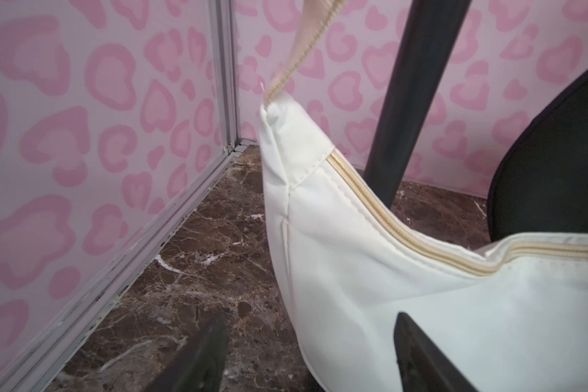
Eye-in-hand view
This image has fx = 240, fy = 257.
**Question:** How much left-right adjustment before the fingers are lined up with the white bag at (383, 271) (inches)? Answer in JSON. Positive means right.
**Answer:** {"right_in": 1.4}

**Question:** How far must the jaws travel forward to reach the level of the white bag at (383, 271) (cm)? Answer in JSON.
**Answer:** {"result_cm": 2.7}

